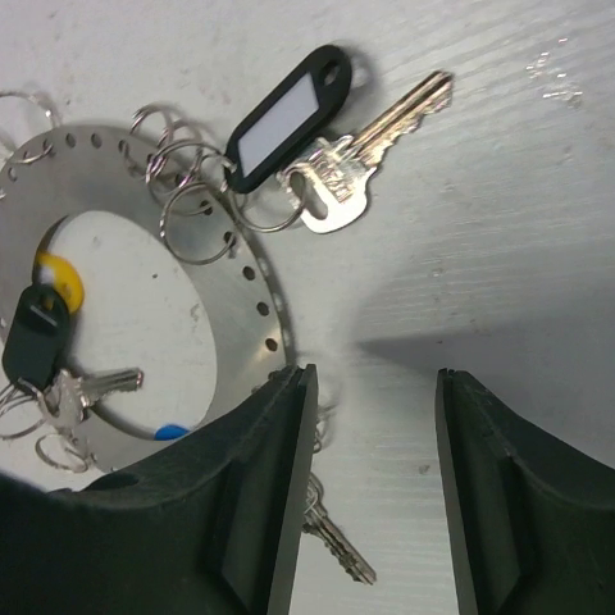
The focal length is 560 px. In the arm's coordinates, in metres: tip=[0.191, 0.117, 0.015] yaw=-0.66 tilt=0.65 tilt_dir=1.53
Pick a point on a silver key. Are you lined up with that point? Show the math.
Silver key: at (367, 147)
Spot straight below the gripper: (391, 357)
Gap right in the picture ≈ -0.006 m
Gap up in the picture ≈ 0.057 m
Picture right, in the arm's axes = (cos(yaw), sin(yaw)) = (cos(-0.66), sin(-0.66)) = (0.790, -0.613)
Picture up, in the arm's axes = (-sin(yaw), cos(yaw)) = (0.613, 0.790)
Move = gap right × picture right + gap up × picture up = -0.006 × (0.790, -0.613) + 0.057 × (0.613, 0.790) = (0.030, 0.049) m
New position = tip + move = (0.191, 0.117) + (0.030, 0.049) = (0.221, 0.166) m
Length of the move = √(0.030² + 0.049²) = 0.057 m
Lined up (within 0.02 m)? 0.057 ≥ 0.02, so no
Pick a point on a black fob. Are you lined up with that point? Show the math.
Black fob: at (36, 336)
Spot straight below the gripper: (391, 357)
Gap right in the picture ≈ -0.142 m
Gap up in the picture ≈ -0.016 m, after correcting for the viewing angle (in raw pixels, the point is above the landing spot)
Picture right, in the arm's axes = (cos(yaw), sin(yaw)) = (cos(-0.66), sin(-0.66)) = (0.790, -0.613)
Picture up, in the arm's axes = (-sin(yaw), cos(yaw)) = (0.613, 0.790)
Move = gap right × picture right + gap up × picture up = -0.142 × (0.790, -0.613) + (-0.016) × (0.613, 0.790) = (-0.122, 0.074) m
New position = tip + move = (0.191, 0.117) + (-0.122, 0.074) = (0.069, 0.191) m
Length of the move = √((-0.122)² + 0.074²) = 0.143 m
Lined up (within 0.02 m)? 0.143 ≥ 0.02, so no
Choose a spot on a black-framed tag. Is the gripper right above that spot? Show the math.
Black-framed tag: at (287, 118)
Spot straight below the gripper: (391, 357)
Gap right in the picture ≈ -0.027 m
Gap up in the picture ≈ 0.064 m
Picture right, in the arm's axes = (cos(yaw), sin(yaw)) = (cos(-0.66), sin(-0.66)) = (0.790, -0.613)
Picture up, in the arm's axes = (-sin(yaw), cos(yaw)) = (0.613, 0.790)
Move = gap right × picture right + gap up × picture up = -0.027 × (0.790, -0.613) + 0.064 × (0.613, 0.790) = (0.018, 0.067) m
New position = tip + move = (0.191, 0.117) + (0.018, 0.067) = (0.209, 0.184) m
Length of the move = √(0.018² + 0.067²) = 0.069 m
Lined up (within 0.02 m)? 0.069 ≥ 0.02, so no
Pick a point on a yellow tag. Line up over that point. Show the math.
Yellow tag: at (57, 277)
Spot straight below the gripper: (391, 357)
Gap right in the picture ≈ -0.134 m
Gap up in the picture ≈ 0.008 m
Picture right, in the arm's axes = (cos(yaw), sin(yaw)) = (cos(-0.66), sin(-0.66)) = (0.790, -0.613)
Picture up, in the arm's axes = (-sin(yaw), cos(yaw)) = (0.613, 0.790)
Move = gap right × picture right + gap up × picture up = -0.134 × (0.790, -0.613) + 0.008 × (0.613, 0.790) = (-0.101, 0.088) m
New position = tip + move = (0.191, 0.117) + (-0.101, 0.088) = (0.090, 0.205) m
Length of the move = √((-0.101)² + 0.088²) = 0.134 m
Lined up to begin with (within 0.02 m)? 0.134 ≥ 0.02, so no
